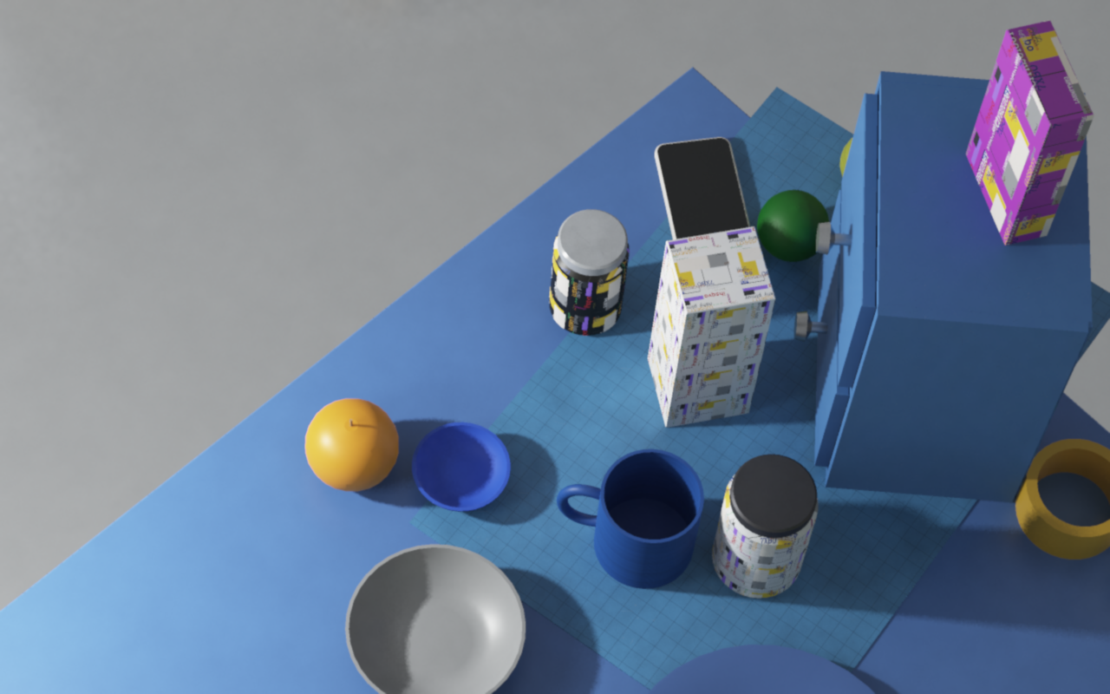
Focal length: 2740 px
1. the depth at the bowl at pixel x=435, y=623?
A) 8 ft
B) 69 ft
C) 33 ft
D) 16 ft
A
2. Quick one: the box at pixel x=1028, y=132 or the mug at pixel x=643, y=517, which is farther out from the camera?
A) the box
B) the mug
B
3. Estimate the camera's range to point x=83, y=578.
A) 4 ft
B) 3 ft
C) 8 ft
C
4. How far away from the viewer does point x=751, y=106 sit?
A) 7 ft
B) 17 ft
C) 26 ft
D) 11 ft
D
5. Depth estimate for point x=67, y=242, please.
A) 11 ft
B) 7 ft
A
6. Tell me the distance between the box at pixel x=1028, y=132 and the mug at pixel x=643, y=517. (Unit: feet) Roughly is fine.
2 ft.
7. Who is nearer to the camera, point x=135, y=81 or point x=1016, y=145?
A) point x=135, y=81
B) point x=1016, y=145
B
